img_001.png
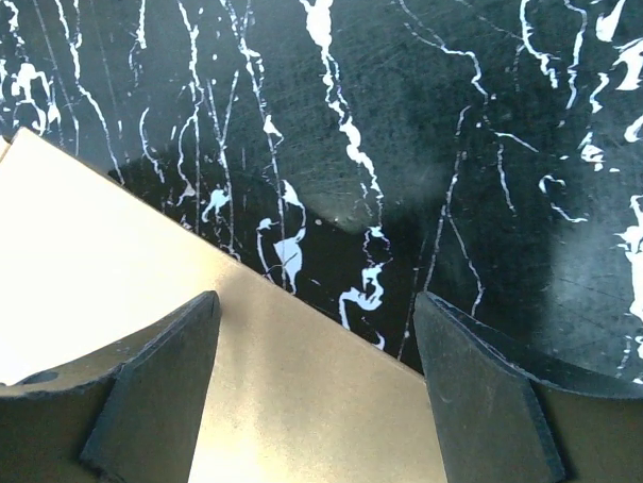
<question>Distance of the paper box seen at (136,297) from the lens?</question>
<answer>approximately 16.0 cm</answer>
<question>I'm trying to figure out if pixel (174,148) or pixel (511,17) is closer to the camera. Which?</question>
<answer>pixel (511,17)</answer>
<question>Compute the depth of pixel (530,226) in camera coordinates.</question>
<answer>approximately 16.6 cm</answer>
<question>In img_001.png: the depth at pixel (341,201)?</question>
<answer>approximately 19.2 cm</answer>
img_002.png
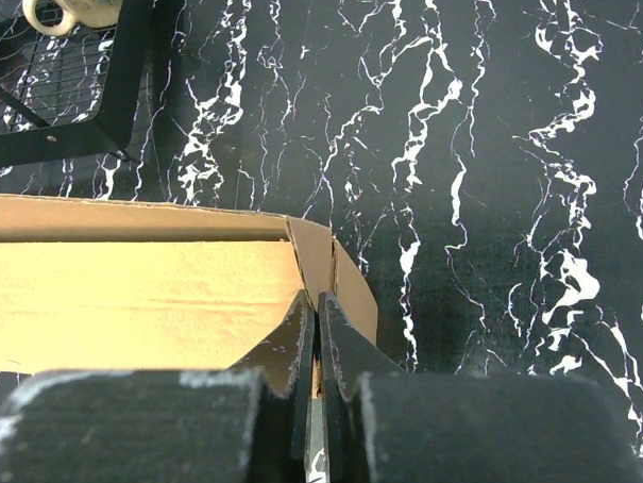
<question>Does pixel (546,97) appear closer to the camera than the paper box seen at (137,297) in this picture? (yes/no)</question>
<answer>no</answer>
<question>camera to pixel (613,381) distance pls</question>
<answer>approximately 28.3 cm</answer>
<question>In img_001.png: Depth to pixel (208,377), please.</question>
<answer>approximately 13.3 cm</answer>
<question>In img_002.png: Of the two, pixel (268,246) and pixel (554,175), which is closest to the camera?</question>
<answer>pixel (268,246)</answer>
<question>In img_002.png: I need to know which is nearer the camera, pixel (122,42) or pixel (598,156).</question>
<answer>pixel (598,156)</answer>
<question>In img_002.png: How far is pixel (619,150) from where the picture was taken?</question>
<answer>approximately 32.8 cm</answer>
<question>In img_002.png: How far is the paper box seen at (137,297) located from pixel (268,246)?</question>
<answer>approximately 6.4 cm</answer>
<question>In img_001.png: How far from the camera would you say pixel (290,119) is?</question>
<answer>approximately 19.5 cm</answer>
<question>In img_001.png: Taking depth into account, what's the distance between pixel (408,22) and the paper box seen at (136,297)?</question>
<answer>approximately 15.5 cm</answer>
